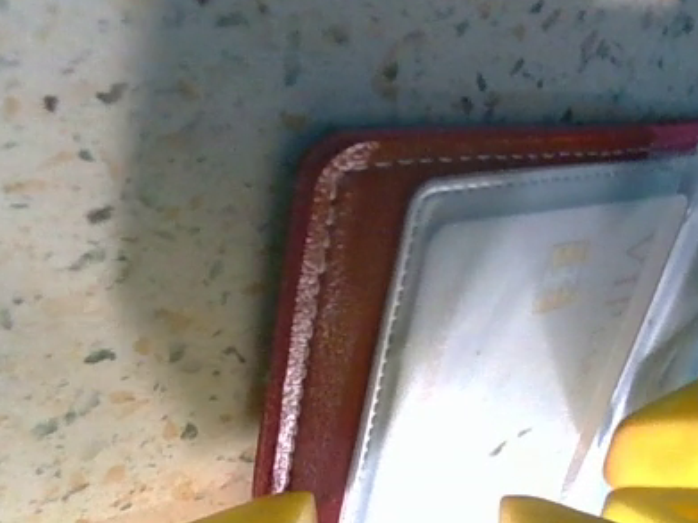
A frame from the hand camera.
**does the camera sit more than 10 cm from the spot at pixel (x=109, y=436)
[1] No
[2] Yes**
1

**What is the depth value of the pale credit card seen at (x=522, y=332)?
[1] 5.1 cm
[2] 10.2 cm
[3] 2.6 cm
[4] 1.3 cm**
2

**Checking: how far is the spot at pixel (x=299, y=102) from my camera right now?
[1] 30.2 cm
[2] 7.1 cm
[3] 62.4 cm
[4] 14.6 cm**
2

